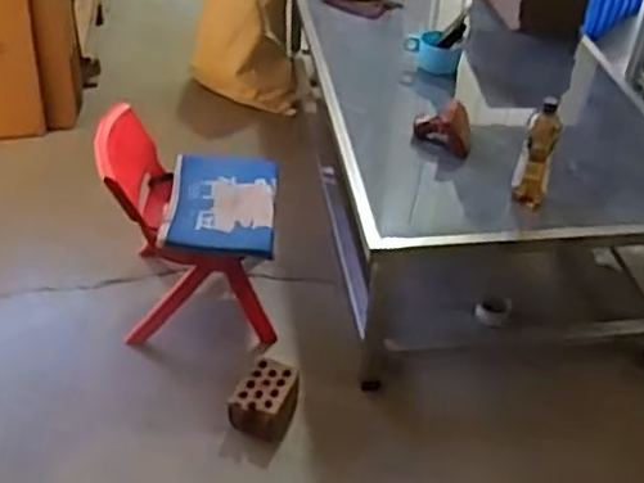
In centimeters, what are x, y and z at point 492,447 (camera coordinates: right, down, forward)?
(40.4, 48.8, 188.2)

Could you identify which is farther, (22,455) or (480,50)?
(480,50)

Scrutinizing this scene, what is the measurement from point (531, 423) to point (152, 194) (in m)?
1.050

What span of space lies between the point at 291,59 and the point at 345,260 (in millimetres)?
985

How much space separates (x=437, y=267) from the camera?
206.2 cm

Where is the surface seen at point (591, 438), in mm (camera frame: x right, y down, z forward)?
(612, 448, 1812)

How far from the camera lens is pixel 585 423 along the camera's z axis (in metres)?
1.833

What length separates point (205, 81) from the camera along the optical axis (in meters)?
2.742

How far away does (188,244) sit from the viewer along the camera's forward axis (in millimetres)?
1752

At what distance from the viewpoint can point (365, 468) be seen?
6.321ft

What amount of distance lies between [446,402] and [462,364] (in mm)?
105

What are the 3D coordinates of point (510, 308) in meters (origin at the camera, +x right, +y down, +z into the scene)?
(0.477, 0.171, 2.014)

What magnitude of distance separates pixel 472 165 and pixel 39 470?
1.230 m

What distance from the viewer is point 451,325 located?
202.0 centimetres

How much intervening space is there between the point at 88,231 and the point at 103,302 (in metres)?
0.206

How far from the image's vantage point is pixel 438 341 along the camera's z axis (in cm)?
200.9

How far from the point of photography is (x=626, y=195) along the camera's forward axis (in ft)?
5.743

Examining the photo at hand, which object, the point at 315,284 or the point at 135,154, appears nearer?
the point at 135,154

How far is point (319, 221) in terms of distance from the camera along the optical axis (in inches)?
84.20

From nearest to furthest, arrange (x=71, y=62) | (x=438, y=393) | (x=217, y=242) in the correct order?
(x=217, y=242) < (x=438, y=393) < (x=71, y=62)

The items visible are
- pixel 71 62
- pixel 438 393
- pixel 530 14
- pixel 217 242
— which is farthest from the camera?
pixel 71 62

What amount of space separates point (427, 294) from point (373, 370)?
31.9cm

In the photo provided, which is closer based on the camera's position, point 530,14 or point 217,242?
point 217,242
